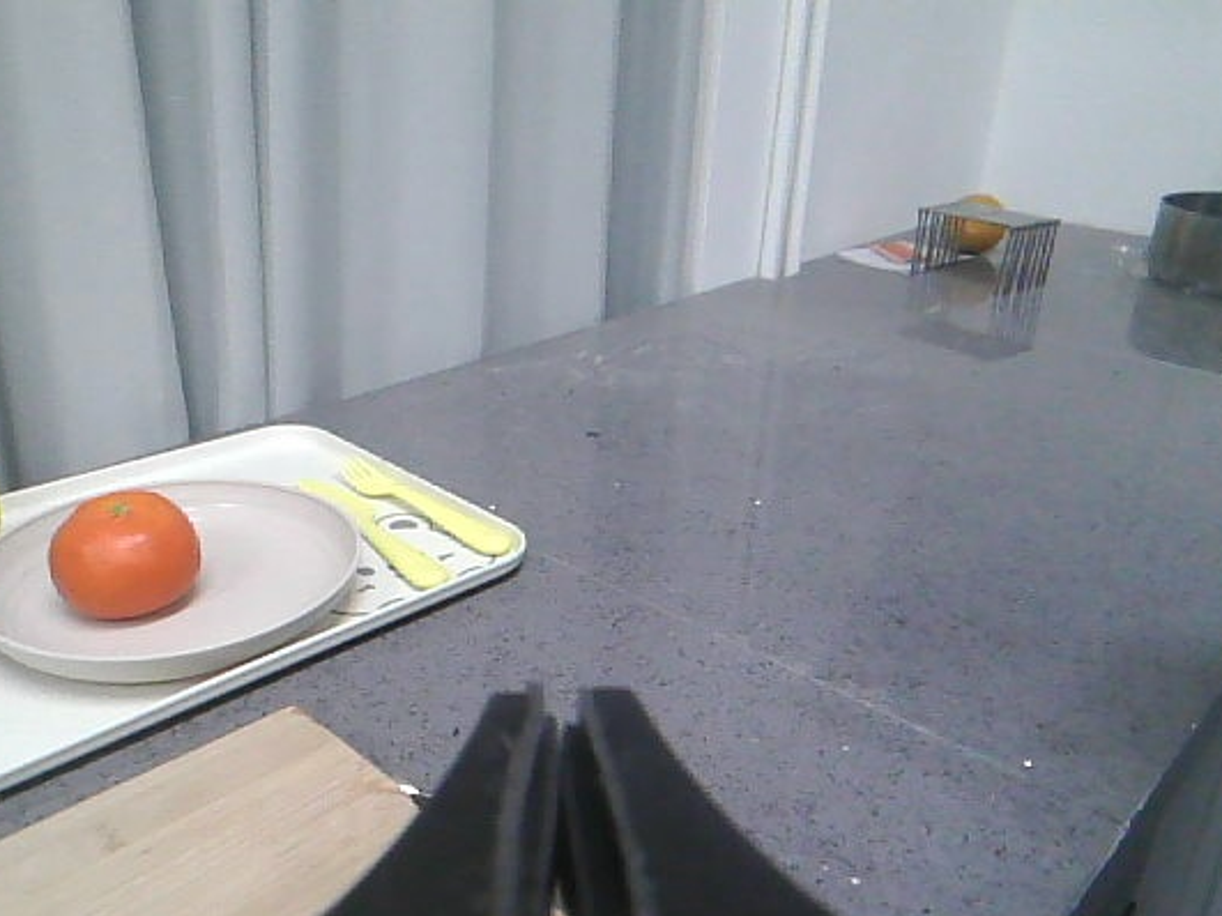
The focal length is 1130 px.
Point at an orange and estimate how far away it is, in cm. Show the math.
Position in the image: (125, 553)
Endpoints: (111, 493), (136, 615)
Span in the image = √((136 - 111)² + (615 - 493)²) = 125 px
True span ≈ 6.4 cm
Distance = focal length × true span / span in the image = 1130 × 6.4 / 125 = 57.9 cm
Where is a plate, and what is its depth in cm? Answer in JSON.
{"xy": [277, 551], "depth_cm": 65.2}
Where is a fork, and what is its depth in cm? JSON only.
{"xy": [364, 477], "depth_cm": 74.8}
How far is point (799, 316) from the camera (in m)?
1.164
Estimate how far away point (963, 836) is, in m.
0.462
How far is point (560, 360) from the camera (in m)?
1.019
